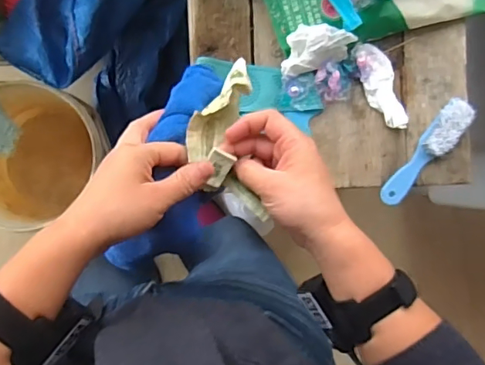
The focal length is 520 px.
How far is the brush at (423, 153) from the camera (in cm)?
66.9
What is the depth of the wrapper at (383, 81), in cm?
66.6
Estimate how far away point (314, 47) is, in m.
0.607
